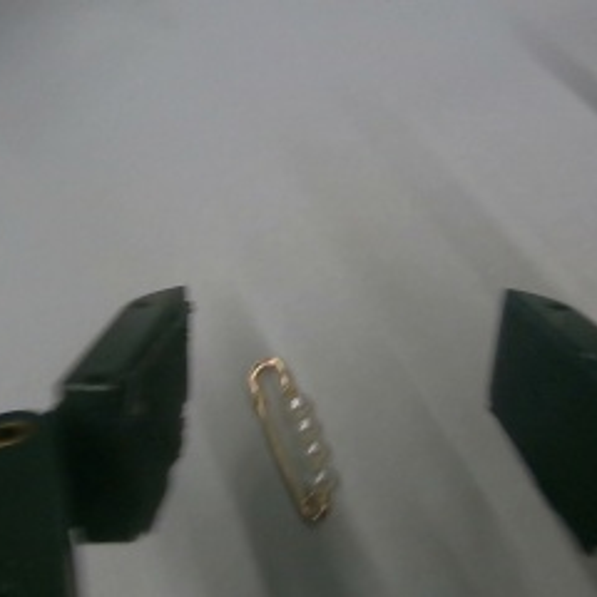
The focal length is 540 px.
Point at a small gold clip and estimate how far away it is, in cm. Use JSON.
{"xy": [294, 436], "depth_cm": 12.5}
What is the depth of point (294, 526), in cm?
11.5
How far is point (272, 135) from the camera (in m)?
0.176
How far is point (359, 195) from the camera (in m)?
0.160
